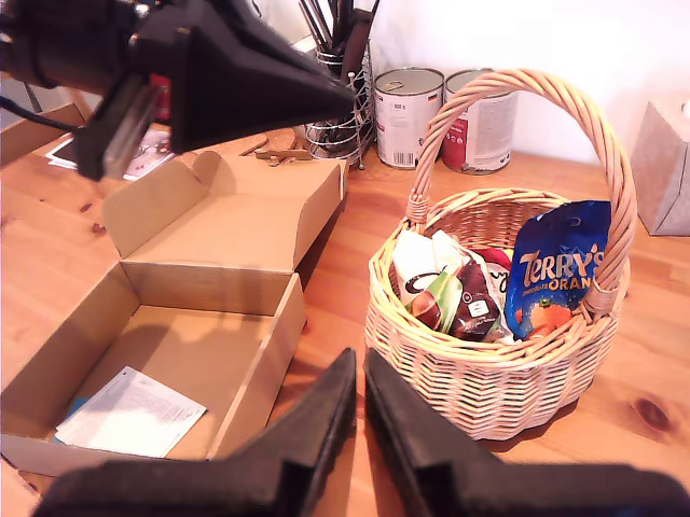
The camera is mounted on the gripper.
Calculate the distance from the paper sheet located at (130,409) to point (632,113).
1. 1187 mm
2. 672 mm
2
Along the viewing direction, how far away is the paper sheet located at (130,409)?
1. 219 mm
2. 107 mm
3. 448 mm
4. 53 mm
3
Tell which is farther away: point (146,400) or point (478,96).
1. point (478,96)
2. point (146,400)
2
Pick the nearer of point (381,91) and point (323,302).
1. point (381,91)
2. point (323,302)
2
How far off is point (251,139) from point (323,302)?
1. 778 mm
2. 1562 mm
3. 387 mm
4. 3137 mm
3
What distance separates point (632,113) from the camera?
1. 628 mm
2. 392 mm
3. 244 mm
1
is point (449,87) closer than 900 mm to the camera
1. No
2. Yes
2
From where this photo was taken, how far away is point (251,139)?
1. 1633 mm
2. 198 mm
3. 808 mm
4. 399 mm
3
